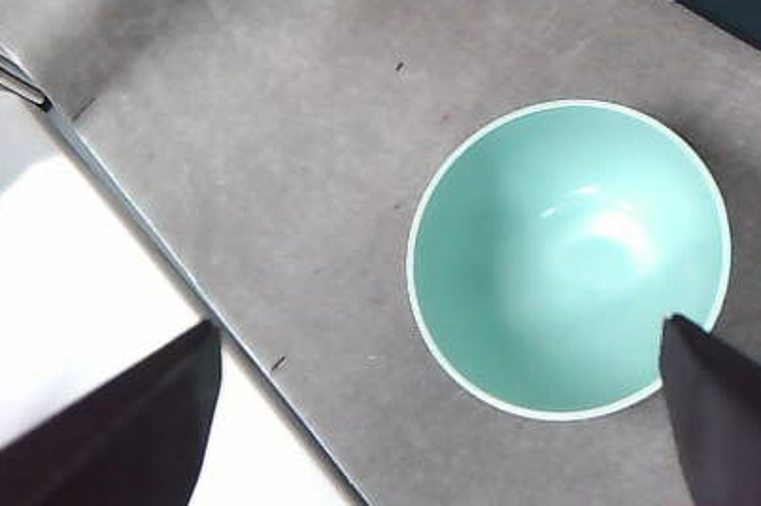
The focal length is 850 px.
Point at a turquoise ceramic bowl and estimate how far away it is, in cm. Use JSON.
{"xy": [569, 229], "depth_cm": 36.3}
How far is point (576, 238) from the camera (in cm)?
36.1
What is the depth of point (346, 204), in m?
0.42
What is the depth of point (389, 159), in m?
0.42
